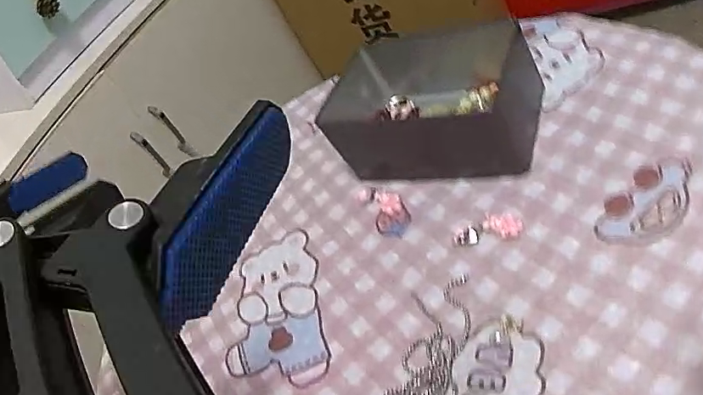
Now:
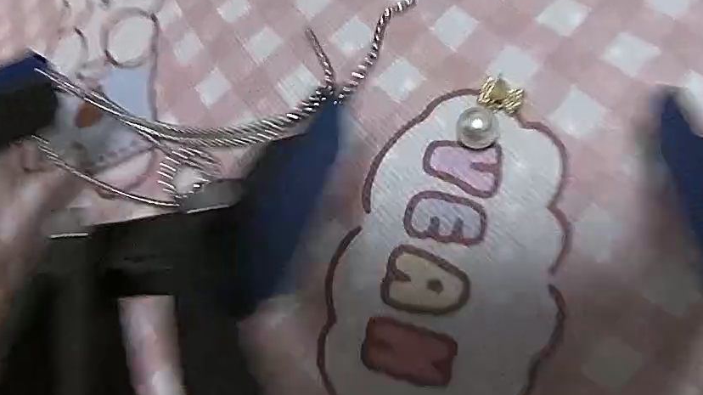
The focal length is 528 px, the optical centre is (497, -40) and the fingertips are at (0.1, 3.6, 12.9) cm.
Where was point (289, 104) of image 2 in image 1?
[404, 334]
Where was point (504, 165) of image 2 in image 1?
[514, 354]
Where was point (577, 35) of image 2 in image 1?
[551, 288]
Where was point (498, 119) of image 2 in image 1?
[510, 333]
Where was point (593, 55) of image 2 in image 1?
[558, 298]
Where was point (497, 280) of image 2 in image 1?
out of view
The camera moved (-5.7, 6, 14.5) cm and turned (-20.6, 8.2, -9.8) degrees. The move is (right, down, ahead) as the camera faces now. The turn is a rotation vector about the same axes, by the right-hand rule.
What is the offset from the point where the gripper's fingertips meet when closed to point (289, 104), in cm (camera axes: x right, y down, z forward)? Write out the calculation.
Same point in image 1: (404, 334)
Lens distortion: too large to triangulate
Depth by eye ≈ 15.2 cm
Right of the camera ≈ -6.5 cm
Down from the camera ≈ 4.5 cm
Offset = (right, down, depth) - fingertips = (-6.5, 4.5, 15.2) - (0.1, 3.6, 12.9) = (-6.6, 0.9, 2.3) cm
Between the fingers? no
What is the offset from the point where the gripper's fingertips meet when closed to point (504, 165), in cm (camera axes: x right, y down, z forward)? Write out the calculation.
Same point in image 1: (514, 354)
Lens distortion: too large to triangulate
Depth by eye ≈ 13.2 cm
Right of the camera ≈ 0.2 cm
Down from the camera ≈ 5.4 cm
Offset = (right, down, depth) - fingertips = (0.2, 5.4, 13.2) - (0.1, 3.6, 12.9) = (0.1, 1.8, 0.3) cm
Between the fingers? maybe
